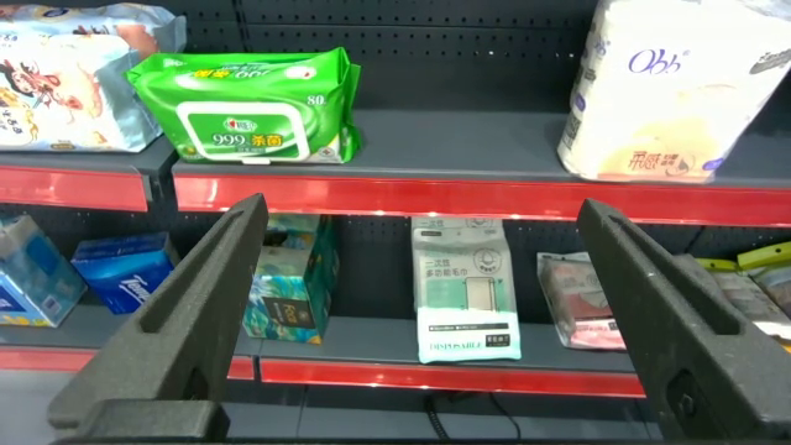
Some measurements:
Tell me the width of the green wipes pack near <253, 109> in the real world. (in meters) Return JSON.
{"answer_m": 0.103}

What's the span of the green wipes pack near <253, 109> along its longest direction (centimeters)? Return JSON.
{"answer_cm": 18.3}

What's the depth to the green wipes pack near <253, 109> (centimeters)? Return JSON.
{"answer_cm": 36.5}

